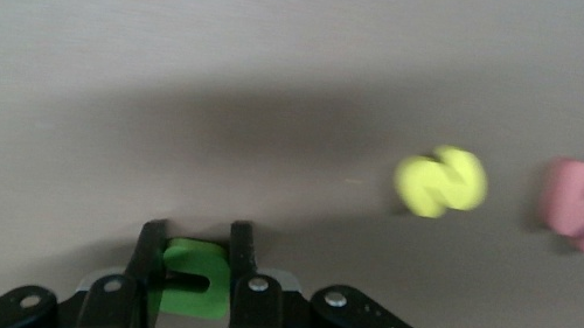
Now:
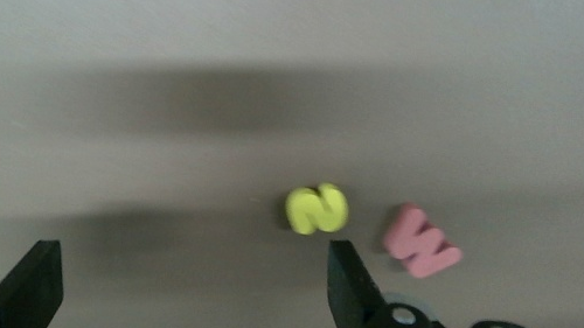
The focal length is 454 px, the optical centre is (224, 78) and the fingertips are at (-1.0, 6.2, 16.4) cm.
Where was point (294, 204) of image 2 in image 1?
[407, 179]
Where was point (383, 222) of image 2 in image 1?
[534, 188]
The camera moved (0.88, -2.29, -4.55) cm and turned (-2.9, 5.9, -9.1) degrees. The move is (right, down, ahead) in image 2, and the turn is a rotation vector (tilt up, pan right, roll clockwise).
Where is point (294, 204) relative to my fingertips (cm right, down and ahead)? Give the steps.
Match in image 1: (407, 179)
Lens distortion: small
Corrected for the turn = (407, 179) rotated by (2.9, -5.9, 9.1) degrees = (338, 175)
Parallax in x = 338 - 294 = 44 px
Pixels from centre = 338 - 224 = 114 px
Depth = (focal length · move right - pixels from centre · move ahead) / parallax = (454 · 0.88 - 114 · (-4.55)) / 44 = (399.52 - (-518.7)) / 44 = 918.22 / 44 = 20.9 cm
Right of the camera = (x - centre x) · depth / focal length = (294 - 224) · 20.9 / 454 = 3.2 cm
Down from the camera = (y - centre y) · depth / focal length = (204 - 78) · 20.9 / 454 = 5.8 cm
From the fingertips = (right, down, depth) - fingertips = (3.2, 5.8, 20.9) - (-1.0, 6.2, 16.4) = (4.2, -0.4, 4.5) cm
If I closed now, would that point be between the fingertips? no
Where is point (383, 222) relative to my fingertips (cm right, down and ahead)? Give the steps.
Match in image 1: (534, 188)
Lens distortion: small
Corrected for the turn = (534, 188) rotated by (2.9, -5.9, 9.1) degrees = (449, 199)
Parallax in x = 449 - 383 = 66 px
Pixels from centre = 449 - 224 = 225 px
Depth = (focal length · move right - pixels from centre · move ahead) / parallax = (454 · 0.88 - 225 · (-4.55)) / 66 = (399.52 - (-1023.75)) / 66 = 1423.27 / 66 = 21.6 cm
Right of the camera = (x - centre x) · depth / focal length = (383 - 224) · 21.6 / 454 = 7.6 cm
Down from the camera = (y - centre y) · depth / focal length = (222 - 78) · 21.6 / 454 = 6.9 cm
From the fingertips = (right, down, depth) - fingertips = (7.6, 6.9, 21.6) - (-1.0, 6.2, 16.4) = (8.6, 0.7, 5.2) cm
If I closed now, would that point be between the fingertips? no
